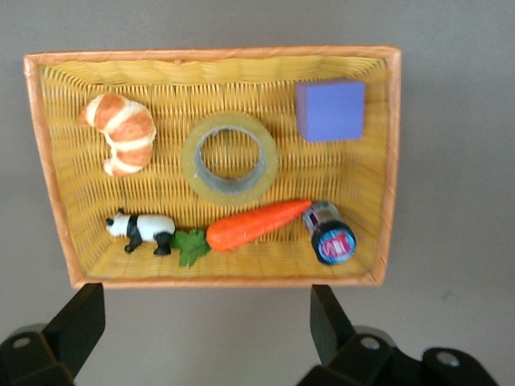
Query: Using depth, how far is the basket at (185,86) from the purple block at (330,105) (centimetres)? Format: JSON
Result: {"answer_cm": 17.4}
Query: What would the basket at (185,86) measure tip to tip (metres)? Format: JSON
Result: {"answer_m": 0.399}
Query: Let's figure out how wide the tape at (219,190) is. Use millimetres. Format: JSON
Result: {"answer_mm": 111}
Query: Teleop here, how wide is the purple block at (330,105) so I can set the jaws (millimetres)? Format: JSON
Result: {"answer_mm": 72}
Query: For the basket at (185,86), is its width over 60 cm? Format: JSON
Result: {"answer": false}
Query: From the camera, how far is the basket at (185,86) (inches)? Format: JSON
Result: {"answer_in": 16.9}
